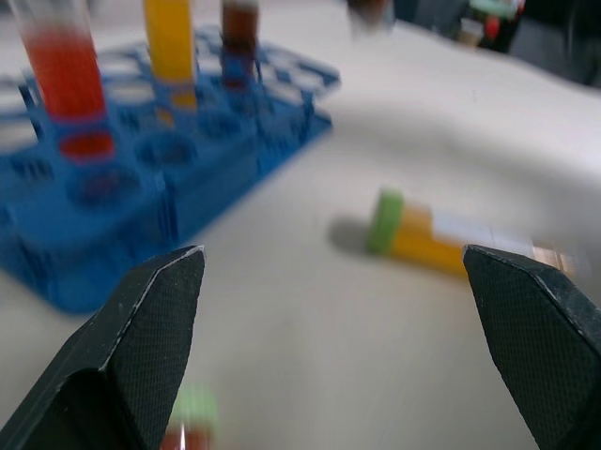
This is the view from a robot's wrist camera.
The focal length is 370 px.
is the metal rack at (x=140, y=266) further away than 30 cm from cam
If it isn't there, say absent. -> absent
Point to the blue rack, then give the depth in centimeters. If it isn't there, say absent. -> (x=142, y=198), 15.3 cm
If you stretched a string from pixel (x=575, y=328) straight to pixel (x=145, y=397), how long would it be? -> 7.3 cm
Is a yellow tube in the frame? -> yes
